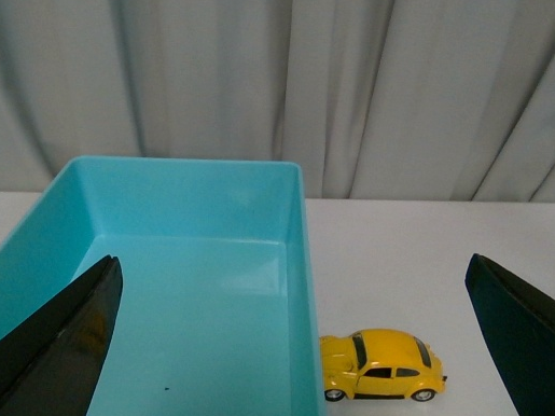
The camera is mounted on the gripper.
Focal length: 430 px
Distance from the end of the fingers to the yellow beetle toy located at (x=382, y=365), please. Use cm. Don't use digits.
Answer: Twenty-seven centimetres.
